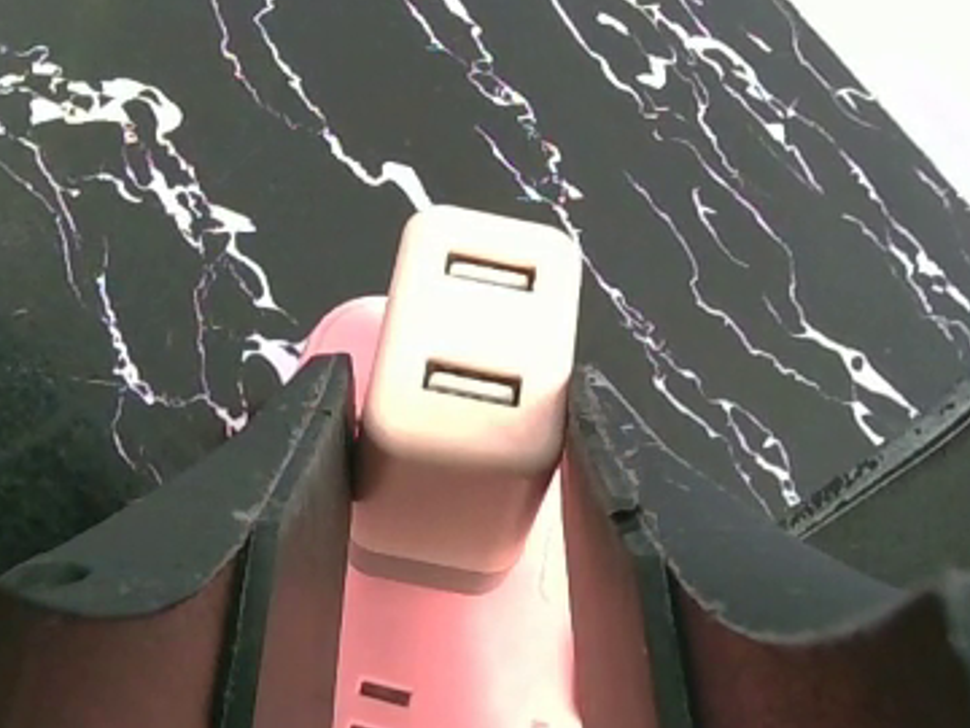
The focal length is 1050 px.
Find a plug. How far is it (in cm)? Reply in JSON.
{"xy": [462, 430], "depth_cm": 13.1}
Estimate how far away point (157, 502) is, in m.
0.09
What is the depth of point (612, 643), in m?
0.10
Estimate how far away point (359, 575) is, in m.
0.16
